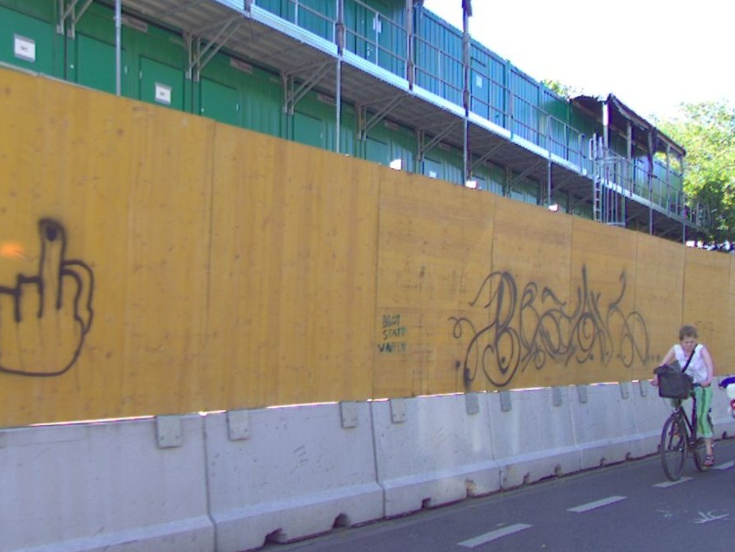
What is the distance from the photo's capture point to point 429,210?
7866 millimetres

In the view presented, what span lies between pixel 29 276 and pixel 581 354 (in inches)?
306

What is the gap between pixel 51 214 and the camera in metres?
4.63

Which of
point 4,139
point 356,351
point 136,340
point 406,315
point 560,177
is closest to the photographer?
point 4,139

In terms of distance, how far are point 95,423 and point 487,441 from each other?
480 centimetres

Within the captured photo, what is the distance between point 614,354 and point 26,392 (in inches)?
341

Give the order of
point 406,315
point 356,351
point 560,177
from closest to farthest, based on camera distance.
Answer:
1. point 356,351
2. point 406,315
3. point 560,177

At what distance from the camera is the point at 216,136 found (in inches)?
224

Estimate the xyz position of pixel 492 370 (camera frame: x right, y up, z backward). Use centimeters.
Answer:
(127, -96, -884)

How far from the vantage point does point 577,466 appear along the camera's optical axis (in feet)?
33.0

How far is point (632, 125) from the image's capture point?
93.9ft

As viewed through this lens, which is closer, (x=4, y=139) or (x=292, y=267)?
(x=4, y=139)

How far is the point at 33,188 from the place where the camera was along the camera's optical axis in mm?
4542

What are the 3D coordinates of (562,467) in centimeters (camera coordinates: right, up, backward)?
(220, -214, -989)

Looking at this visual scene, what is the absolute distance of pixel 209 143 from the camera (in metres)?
5.63

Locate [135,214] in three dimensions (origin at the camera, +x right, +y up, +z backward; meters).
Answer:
(-1.51, 0.40, -5.14)

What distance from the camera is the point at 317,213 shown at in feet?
21.7

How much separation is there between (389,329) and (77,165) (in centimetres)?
342

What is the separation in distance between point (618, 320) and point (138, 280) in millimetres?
7994

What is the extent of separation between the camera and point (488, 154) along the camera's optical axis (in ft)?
67.8

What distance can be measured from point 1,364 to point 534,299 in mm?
6531

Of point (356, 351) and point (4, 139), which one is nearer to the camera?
point (4, 139)

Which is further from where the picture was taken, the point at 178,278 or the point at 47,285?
the point at 178,278
